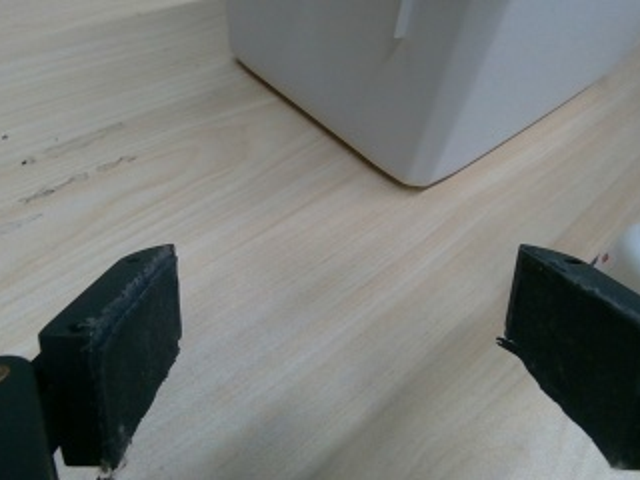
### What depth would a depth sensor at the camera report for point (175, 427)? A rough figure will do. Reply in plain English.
That's 131 millimeters.

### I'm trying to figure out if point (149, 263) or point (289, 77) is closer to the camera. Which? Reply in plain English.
Point (149, 263), by the look of it.

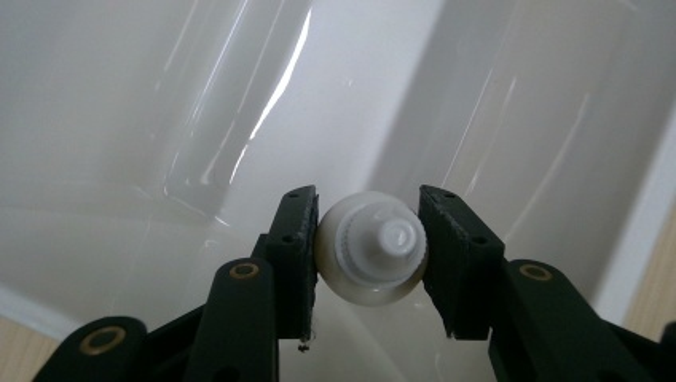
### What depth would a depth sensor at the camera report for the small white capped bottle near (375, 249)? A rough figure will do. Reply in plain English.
That's 80 millimeters.

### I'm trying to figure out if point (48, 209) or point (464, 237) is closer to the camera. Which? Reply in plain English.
Point (464, 237), by the look of it.

